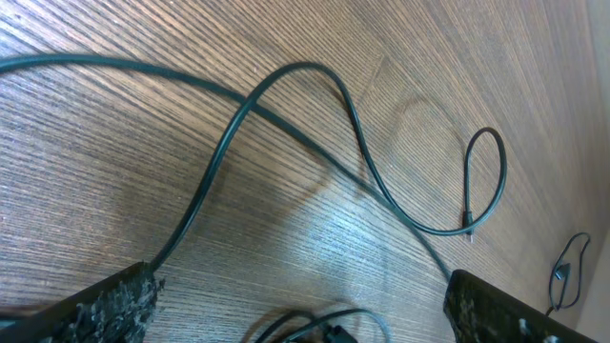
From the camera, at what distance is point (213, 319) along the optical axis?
14.7cm

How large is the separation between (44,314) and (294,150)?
11.6cm

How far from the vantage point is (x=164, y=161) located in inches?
4.81

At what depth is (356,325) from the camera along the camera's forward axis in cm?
21.5

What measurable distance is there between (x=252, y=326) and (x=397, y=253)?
121mm

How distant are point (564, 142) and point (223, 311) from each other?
1.690 ft

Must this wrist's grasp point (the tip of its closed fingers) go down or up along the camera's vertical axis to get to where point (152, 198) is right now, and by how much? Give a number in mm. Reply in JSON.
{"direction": "up", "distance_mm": 23}

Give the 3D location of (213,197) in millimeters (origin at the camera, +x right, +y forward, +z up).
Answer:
(-41, 137, -11)

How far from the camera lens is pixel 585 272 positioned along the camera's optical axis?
703mm

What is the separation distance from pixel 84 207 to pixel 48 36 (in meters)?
0.056

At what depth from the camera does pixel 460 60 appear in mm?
238

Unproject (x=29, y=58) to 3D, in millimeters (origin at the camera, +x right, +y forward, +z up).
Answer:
(-85, 94, 35)

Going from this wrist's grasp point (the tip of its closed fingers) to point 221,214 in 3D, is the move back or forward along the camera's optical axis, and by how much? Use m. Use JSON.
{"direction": "forward", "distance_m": 0.045}

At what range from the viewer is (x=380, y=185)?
0.663ft

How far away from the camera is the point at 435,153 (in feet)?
0.783

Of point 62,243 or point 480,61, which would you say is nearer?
point 62,243

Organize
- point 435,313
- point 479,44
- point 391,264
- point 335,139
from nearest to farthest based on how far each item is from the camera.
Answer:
point 335,139 < point 391,264 < point 479,44 < point 435,313

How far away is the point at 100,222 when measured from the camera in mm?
112

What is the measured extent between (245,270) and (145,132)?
0.261 feet

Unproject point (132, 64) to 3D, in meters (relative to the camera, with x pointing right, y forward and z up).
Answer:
(-0.062, 0.110, 0.039)

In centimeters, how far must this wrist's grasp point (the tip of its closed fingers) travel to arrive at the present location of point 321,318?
11.4

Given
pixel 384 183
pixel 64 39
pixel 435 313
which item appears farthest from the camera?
pixel 435 313

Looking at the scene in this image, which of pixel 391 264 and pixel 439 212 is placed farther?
pixel 439 212

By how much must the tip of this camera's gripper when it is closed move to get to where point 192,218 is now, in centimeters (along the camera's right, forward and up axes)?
(-4.8, 3.7, 1.4)

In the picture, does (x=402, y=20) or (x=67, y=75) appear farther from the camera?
(x=402, y=20)

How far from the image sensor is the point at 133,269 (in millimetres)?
85

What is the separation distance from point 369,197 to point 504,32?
0.692ft
